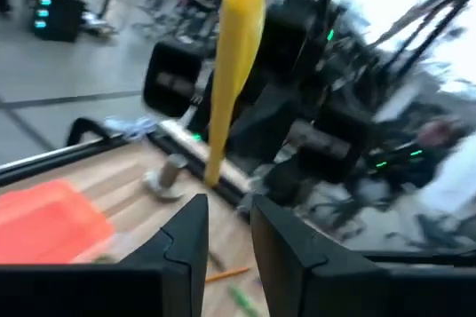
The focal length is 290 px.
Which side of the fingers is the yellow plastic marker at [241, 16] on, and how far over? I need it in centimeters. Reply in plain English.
About 0.3 centimetres right.

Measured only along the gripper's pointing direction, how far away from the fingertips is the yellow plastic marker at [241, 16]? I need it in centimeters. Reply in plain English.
Roughly 2.4 centimetres.

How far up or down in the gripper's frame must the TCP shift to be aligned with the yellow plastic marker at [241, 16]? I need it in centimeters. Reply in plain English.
Go 6.9 centimetres up.

